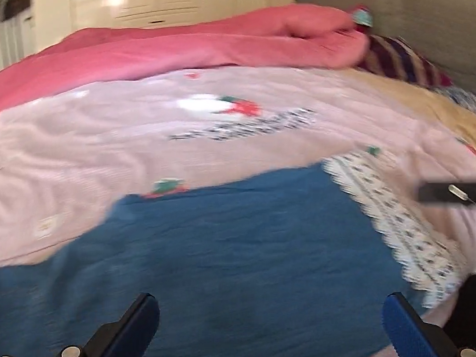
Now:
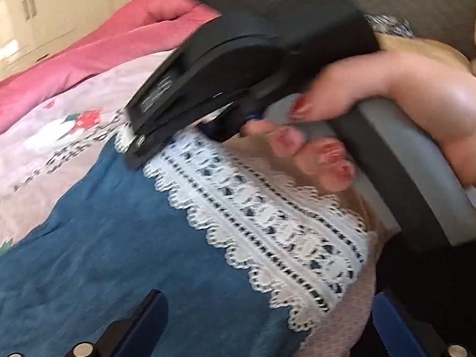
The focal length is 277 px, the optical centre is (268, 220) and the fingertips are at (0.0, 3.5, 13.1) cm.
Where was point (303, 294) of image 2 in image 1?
[433, 287]
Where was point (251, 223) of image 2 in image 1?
[409, 240]
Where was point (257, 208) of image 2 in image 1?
[415, 233]
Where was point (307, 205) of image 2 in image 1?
[442, 242]
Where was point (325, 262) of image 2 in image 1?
[447, 274]
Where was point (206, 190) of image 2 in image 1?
[387, 214]
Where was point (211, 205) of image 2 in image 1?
[387, 222]
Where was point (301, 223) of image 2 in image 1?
[438, 250]
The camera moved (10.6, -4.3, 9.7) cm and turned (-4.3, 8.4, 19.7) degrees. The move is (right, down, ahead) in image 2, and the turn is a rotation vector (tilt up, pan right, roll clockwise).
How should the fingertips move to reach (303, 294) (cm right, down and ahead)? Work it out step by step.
Same point in image 1: (433, 287)
Lens distortion: too large to triangulate
Estimated depth ≈ 14.1 cm
Right of the camera = (x − centre x) × depth / focal length = (303 − 268) × 14.1 / 277 = 1.8 cm
Down from the camera = (y − centre y) × depth / focal length = (294 − 220) × 14.1 / 277 = 3.8 cm
From the fingertips = (right, down, depth) − fingertips = (1.8, 3.8, 14.1) − (0.0, 3.5, 13.1) = (1.8, 0.3, 1.0) cm
Would closing now pinch that exact spot? maybe
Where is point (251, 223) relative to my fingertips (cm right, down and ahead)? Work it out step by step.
Same point in image 1: (409, 240)
Lens distortion: too large to triangulate
Estimated depth ≈ 16.4 cm
Right of the camera = (x − centre x) × depth / focal length = (251 − 268) × 16.4 / 277 = -1.0 cm
Down from the camera = (y − centre y) × depth / focal length = (223 − 220) × 16.4 / 277 = 0.2 cm
From the fingertips = (right, down, depth) − fingertips = (-1.0, 0.2, 16.4) − (0.0, 3.5, 13.1) = (-1.0, -3.3, 3.3) cm
Would closing now pinch that exact spot? no
